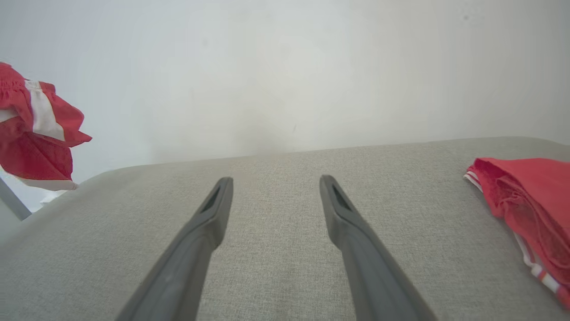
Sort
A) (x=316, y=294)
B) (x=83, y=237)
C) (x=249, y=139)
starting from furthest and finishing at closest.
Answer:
1. (x=249, y=139)
2. (x=83, y=237)
3. (x=316, y=294)

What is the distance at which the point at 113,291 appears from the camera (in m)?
0.222

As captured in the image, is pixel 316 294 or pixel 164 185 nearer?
pixel 316 294

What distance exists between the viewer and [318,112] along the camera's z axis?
0.556 metres

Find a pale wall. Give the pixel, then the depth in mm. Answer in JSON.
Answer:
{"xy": [285, 67], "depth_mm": 520}

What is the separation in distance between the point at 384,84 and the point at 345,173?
29.4cm

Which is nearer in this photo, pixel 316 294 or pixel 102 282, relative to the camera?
pixel 316 294

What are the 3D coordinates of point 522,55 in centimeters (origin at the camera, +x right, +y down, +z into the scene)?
(48.8, -25.0, 41.7)

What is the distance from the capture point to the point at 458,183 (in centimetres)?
27.4

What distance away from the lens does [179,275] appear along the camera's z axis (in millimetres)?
62

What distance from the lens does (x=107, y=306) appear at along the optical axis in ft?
0.688

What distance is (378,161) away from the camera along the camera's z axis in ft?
1.169

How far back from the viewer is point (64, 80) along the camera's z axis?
656mm

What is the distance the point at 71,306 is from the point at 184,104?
0.531 metres

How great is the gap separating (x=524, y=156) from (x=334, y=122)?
360 millimetres

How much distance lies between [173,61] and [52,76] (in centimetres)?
46.3

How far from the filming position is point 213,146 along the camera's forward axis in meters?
0.663

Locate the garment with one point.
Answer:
(35, 134)

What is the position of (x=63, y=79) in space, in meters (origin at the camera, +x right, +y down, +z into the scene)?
(-0.699, -0.307, 0.656)
